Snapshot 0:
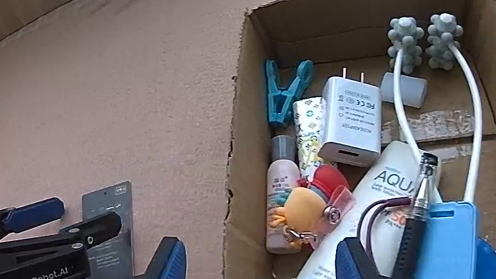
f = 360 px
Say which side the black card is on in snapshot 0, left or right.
Left
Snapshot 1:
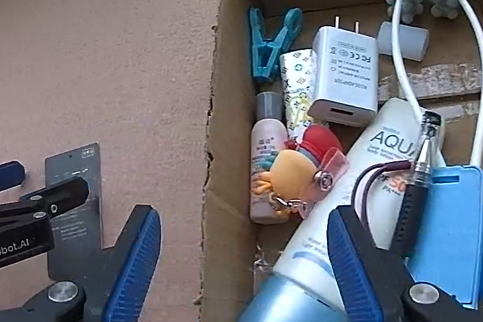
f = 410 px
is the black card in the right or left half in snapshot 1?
Left
